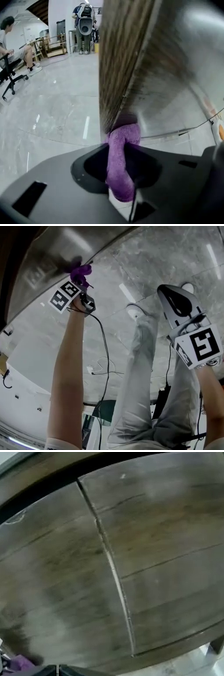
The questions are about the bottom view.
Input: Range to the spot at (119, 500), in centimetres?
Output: ~24.6 cm
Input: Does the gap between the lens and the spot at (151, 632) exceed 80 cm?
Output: no
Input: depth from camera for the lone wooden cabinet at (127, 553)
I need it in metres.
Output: ~0.271 m
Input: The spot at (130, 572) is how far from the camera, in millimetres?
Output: ~283 mm
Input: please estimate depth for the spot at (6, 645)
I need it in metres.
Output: ~0.247 m
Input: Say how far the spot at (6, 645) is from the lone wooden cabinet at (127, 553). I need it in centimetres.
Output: ~40.3 cm
